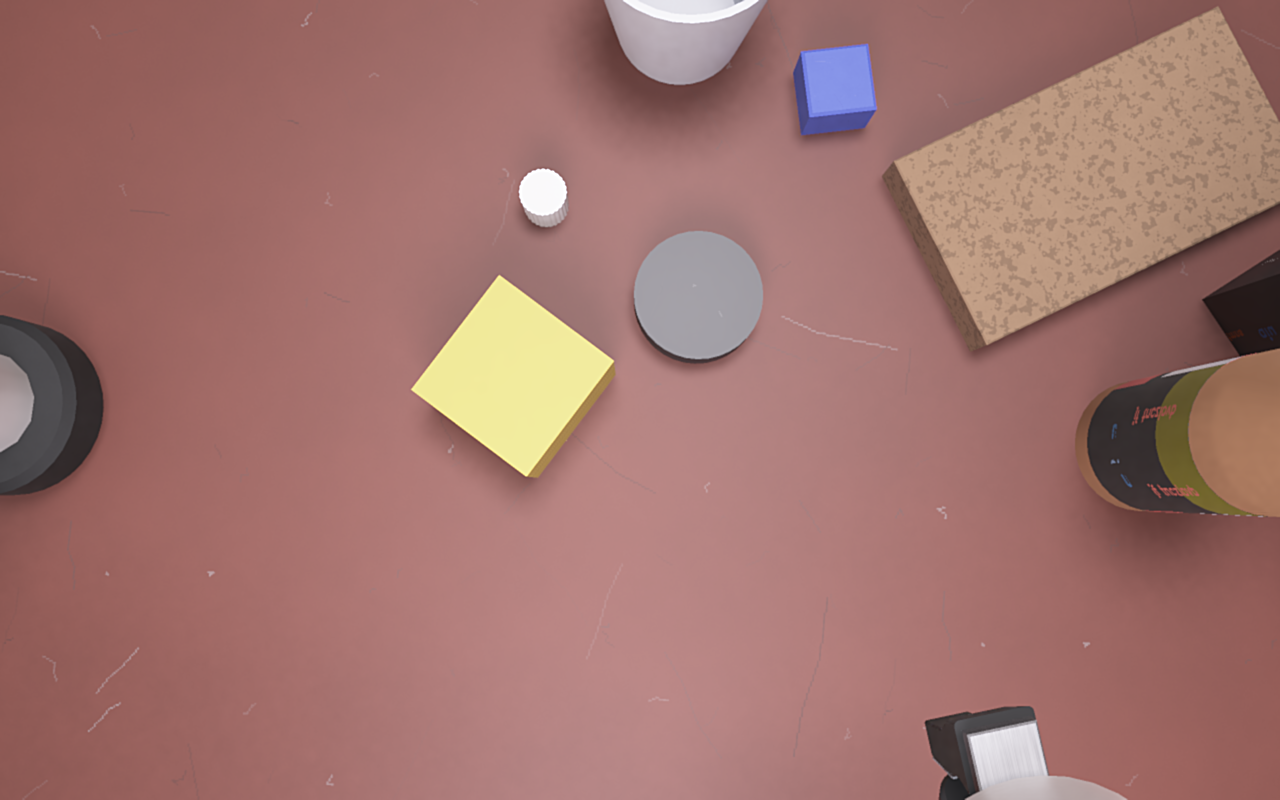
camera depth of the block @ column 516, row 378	49.5 centimeters
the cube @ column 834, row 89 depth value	53.5 centimeters
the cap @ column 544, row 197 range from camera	53.6 centimeters
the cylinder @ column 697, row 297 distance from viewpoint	53.7 centimeters
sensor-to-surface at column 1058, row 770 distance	54.3 centimeters
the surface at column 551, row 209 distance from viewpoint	53.6 centimeters
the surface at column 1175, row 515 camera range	55.2 centimeters
